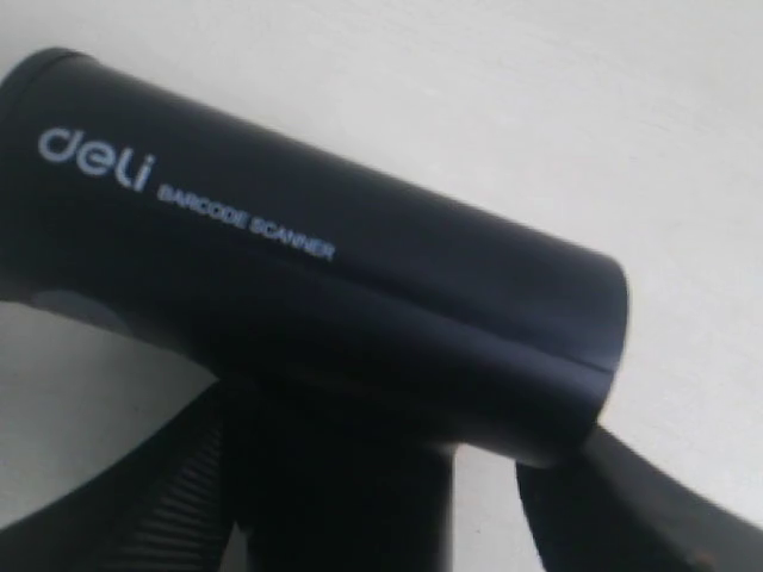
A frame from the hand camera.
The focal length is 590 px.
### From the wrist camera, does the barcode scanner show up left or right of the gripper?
left

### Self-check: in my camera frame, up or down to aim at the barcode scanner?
up

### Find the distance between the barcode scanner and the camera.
~80 millimeters

